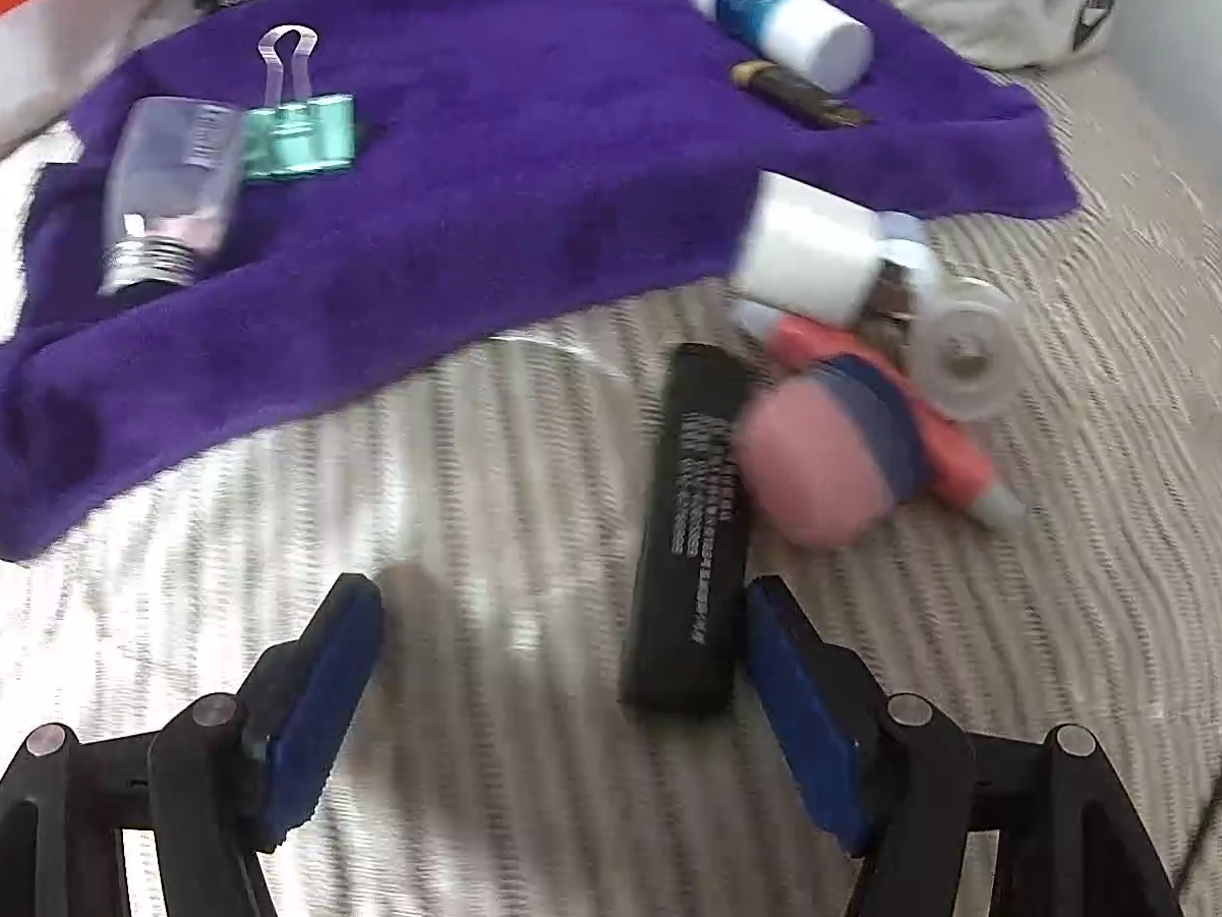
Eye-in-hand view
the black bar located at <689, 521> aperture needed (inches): 0.8
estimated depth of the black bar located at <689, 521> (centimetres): 11.5
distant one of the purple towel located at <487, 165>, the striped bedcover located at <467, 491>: purple towel
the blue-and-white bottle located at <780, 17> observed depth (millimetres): 193
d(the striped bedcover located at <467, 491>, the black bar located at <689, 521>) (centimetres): 4.8
